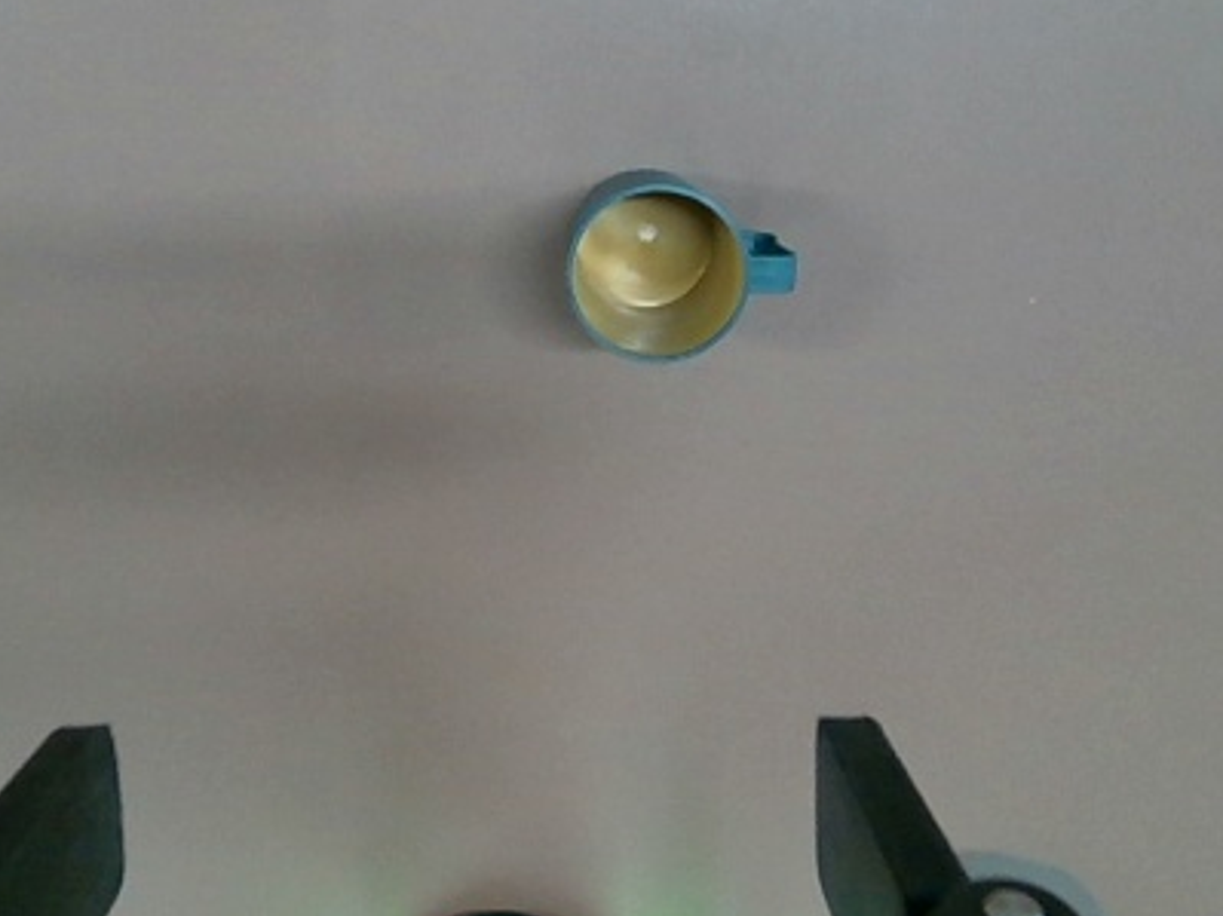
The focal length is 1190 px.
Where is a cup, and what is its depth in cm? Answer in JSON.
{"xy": [666, 274], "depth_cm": 62.2}
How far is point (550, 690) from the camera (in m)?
0.685
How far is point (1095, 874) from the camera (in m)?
0.697
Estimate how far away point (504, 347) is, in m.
0.642
